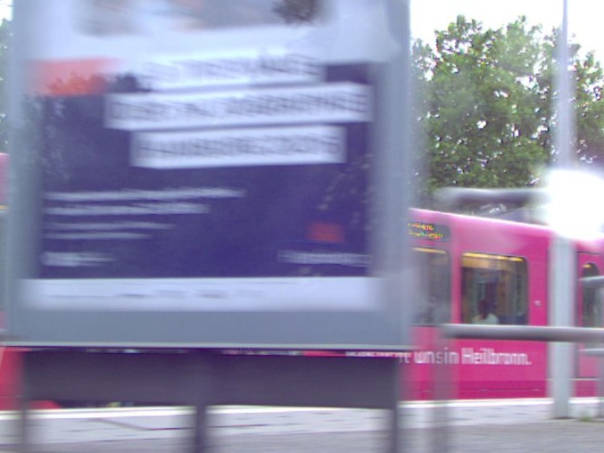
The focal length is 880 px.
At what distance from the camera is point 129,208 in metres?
2.85

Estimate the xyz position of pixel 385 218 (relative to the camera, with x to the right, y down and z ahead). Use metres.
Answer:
(0.25, -0.02, 2.71)

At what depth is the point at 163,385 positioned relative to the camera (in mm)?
2789

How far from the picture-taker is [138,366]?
2781 mm

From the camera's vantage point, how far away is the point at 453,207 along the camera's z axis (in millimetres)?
2911

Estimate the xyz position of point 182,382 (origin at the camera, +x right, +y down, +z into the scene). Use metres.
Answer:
(-0.39, 0.48, 2.79)

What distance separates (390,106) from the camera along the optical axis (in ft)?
9.08

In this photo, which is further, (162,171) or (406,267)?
(162,171)

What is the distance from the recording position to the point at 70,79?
292 centimetres

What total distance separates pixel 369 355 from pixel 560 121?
3.76 m

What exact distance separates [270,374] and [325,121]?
30.7 inches

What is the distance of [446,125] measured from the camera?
284 cm

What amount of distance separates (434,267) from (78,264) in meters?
1.14

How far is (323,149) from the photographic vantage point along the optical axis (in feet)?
9.14

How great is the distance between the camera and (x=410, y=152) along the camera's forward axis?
276 cm

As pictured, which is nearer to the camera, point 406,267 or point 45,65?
point 406,267

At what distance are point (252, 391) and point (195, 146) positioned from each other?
30.7 inches

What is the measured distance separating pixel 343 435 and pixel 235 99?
3.91 ft

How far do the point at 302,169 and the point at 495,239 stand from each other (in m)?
11.6

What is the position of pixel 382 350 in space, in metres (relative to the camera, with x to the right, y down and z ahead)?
(0.24, 0.36, 2.68)
